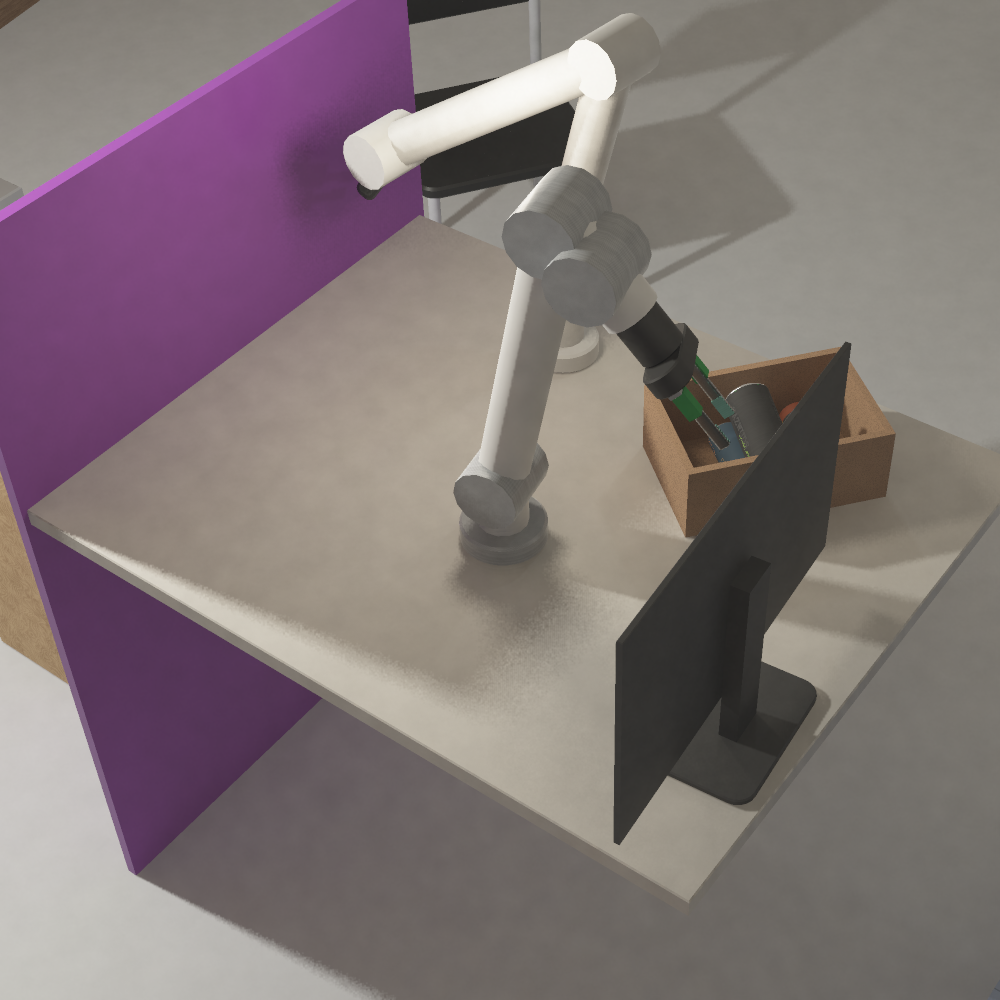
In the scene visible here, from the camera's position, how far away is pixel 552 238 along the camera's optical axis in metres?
1.983

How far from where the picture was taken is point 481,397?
266.9cm

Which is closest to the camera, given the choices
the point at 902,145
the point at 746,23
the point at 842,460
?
the point at 842,460

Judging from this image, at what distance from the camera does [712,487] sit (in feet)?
7.799

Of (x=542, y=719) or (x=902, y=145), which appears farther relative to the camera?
(x=902, y=145)

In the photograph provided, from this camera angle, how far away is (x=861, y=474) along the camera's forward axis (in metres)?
2.433

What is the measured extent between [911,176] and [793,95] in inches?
20.09

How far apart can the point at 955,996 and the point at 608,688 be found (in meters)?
1.089

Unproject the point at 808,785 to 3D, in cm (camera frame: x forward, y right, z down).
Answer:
(323.5, 57.5, 53.2)

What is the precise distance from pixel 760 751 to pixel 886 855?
3.585 ft

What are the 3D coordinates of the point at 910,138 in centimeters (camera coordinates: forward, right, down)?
(481.7, 114.0, -100.4)

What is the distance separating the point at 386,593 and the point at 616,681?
0.661 m

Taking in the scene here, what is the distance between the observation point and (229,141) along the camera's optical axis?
100.69 inches

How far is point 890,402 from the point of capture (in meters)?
4.013

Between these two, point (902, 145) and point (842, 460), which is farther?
point (902, 145)

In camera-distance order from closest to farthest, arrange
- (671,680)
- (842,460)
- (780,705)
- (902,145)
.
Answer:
(671,680), (780,705), (842,460), (902,145)

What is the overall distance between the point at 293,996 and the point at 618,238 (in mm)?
1572

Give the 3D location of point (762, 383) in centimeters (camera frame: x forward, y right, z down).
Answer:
(253.1, 38.3, -17.0)

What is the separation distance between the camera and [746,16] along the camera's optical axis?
535.0 cm

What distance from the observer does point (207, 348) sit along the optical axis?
2.708 meters

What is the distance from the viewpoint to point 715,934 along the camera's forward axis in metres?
3.012

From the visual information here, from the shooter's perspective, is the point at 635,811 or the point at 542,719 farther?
the point at 542,719

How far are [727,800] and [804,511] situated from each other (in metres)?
0.367
